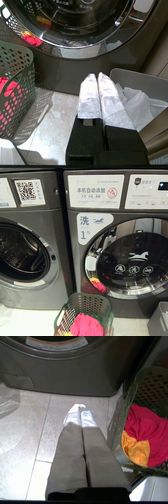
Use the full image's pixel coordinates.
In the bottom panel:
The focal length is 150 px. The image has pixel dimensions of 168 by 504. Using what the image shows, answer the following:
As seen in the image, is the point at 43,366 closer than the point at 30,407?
Yes

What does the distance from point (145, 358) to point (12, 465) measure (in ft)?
2.48

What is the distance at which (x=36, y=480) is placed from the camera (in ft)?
2.30

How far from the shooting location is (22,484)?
688mm

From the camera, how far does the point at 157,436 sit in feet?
2.15

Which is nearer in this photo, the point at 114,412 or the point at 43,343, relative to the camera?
the point at 43,343

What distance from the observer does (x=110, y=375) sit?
2.285 ft

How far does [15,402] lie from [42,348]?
384mm

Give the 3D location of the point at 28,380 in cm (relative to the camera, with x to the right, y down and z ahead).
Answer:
(-28.5, -20.3, 75.6)

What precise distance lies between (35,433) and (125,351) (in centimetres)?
55.8

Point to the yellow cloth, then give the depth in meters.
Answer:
[136, 450], 0.639 meters

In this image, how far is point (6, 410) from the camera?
0.81 metres

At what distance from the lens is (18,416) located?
0.81 m

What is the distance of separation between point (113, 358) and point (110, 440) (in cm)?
38.7

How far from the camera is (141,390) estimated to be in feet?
2.38

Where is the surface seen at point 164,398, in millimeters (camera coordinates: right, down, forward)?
(361, -98, 736)

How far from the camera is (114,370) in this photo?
667 mm
